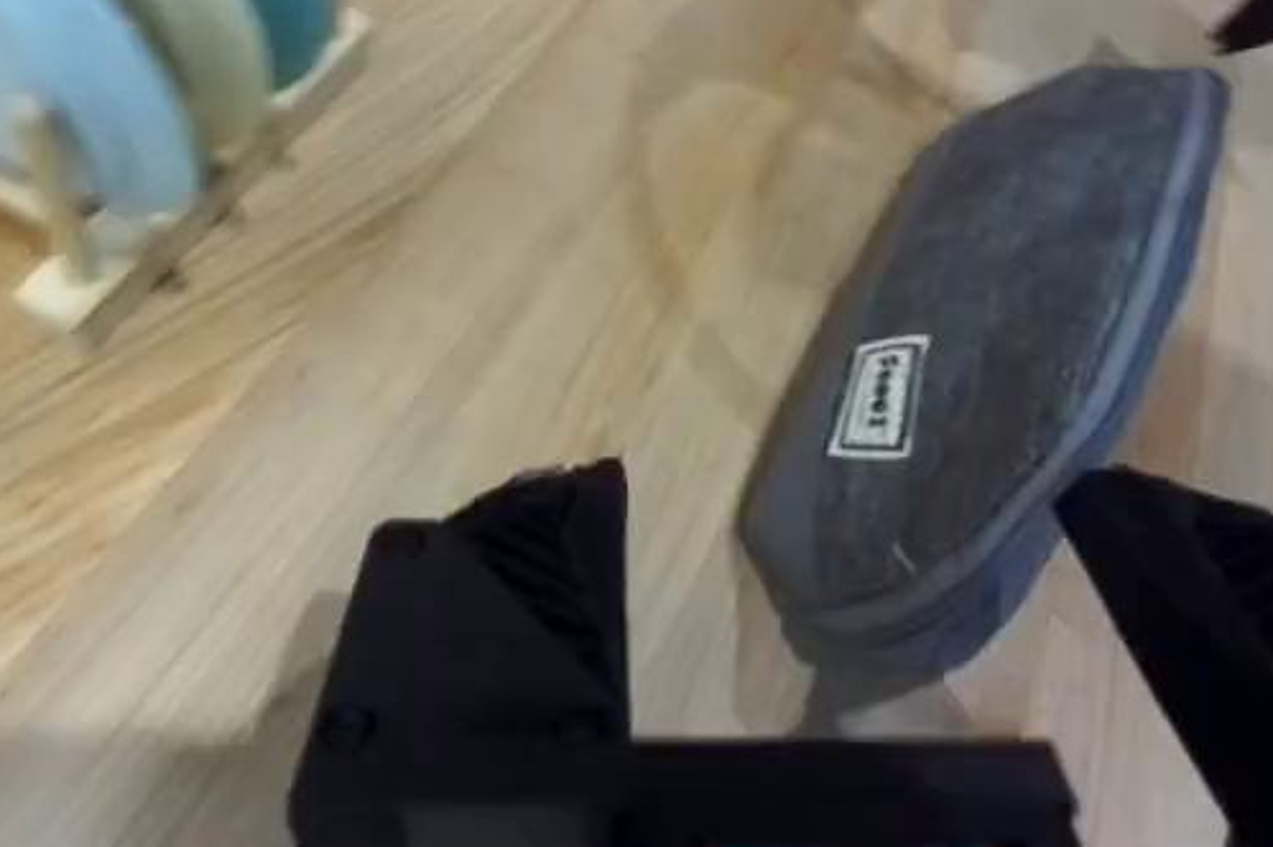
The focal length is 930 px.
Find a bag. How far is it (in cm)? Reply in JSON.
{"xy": [993, 383], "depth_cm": 21.8}
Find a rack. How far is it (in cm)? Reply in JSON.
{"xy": [108, 294], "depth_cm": 21.4}
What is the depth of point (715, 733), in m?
0.234
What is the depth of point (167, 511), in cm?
21.1
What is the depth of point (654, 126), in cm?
31.5
